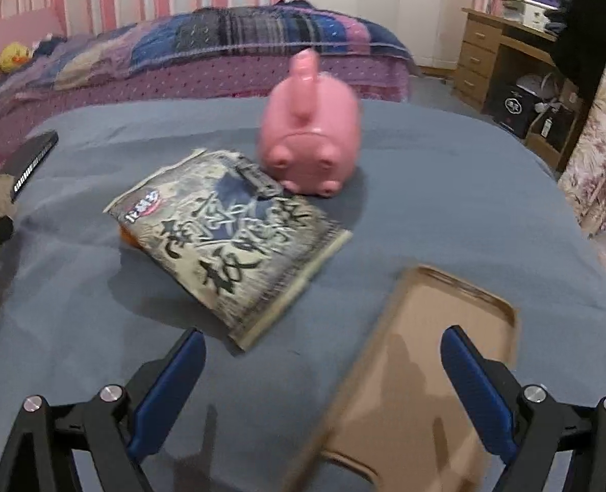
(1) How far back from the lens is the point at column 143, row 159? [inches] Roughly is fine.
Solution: 10 in.
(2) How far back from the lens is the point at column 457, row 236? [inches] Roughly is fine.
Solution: 8 in.
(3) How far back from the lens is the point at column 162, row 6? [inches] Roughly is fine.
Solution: 78 in.
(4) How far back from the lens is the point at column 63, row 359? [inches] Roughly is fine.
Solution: 5 in.
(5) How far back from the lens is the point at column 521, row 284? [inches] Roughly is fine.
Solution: 7 in.
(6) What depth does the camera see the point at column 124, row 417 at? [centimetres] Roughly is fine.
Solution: 6 cm.
